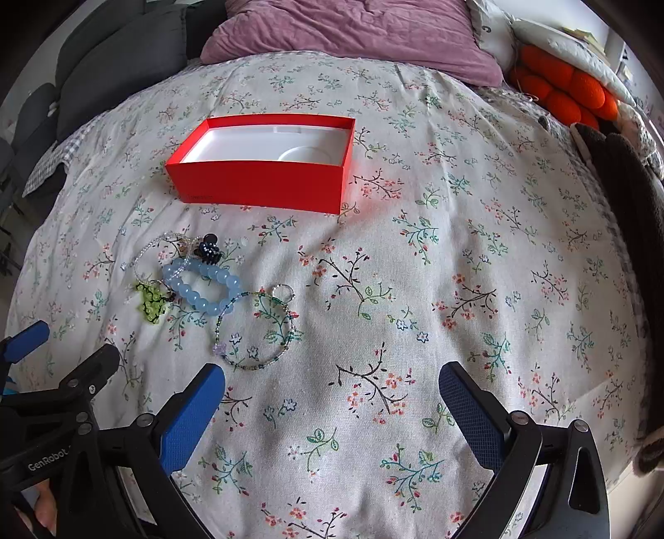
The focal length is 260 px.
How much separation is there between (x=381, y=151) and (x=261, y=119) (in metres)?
0.15

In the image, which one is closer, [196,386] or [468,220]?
[196,386]

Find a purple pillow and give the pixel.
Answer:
(348, 32)

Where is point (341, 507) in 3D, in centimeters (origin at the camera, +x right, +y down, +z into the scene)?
(0.6, 14.4, 12.5)

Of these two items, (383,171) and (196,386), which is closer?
(196,386)

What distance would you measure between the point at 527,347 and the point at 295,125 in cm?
31.4

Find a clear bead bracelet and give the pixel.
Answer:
[153,248]

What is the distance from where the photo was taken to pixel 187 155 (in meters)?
0.21

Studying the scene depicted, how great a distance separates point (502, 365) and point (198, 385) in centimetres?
19.9

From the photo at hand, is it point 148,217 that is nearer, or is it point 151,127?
point 148,217

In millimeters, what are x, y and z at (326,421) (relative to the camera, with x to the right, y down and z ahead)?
(-4, 83, 150)

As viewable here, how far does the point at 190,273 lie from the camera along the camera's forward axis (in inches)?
8.02

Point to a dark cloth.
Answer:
[631, 199]

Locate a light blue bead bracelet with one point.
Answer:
(203, 290)

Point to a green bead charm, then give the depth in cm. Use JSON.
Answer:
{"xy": [152, 304], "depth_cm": 18.3}

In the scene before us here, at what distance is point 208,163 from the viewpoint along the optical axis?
188mm

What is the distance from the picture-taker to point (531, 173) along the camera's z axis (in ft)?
0.90

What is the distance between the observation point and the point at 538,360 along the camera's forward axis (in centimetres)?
16.3

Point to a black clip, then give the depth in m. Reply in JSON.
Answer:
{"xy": [208, 248], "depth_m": 0.199}

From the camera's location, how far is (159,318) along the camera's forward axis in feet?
0.60

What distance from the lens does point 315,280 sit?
19.9cm

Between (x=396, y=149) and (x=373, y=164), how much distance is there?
0.05 m

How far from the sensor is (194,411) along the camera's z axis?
0.07 metres
